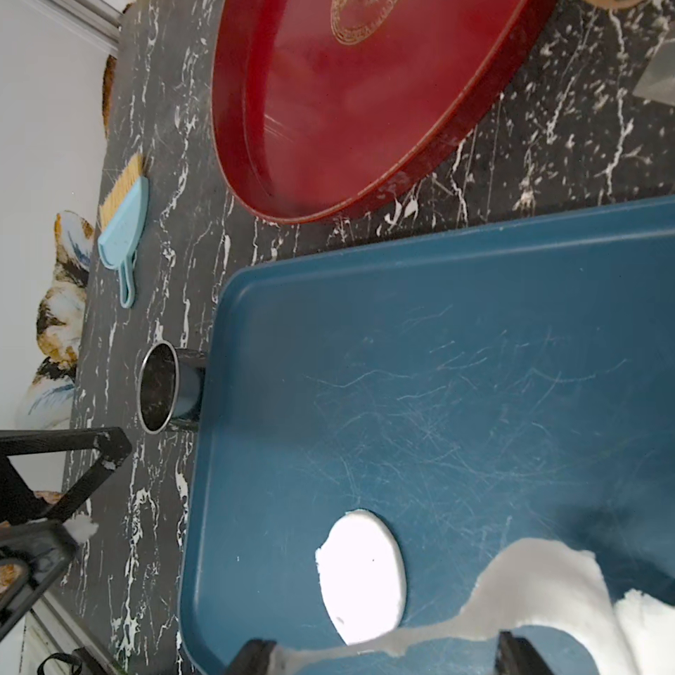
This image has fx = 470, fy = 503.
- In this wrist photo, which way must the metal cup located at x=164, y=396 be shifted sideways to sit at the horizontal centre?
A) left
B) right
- B
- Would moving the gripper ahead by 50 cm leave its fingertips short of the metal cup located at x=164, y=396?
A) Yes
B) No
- B
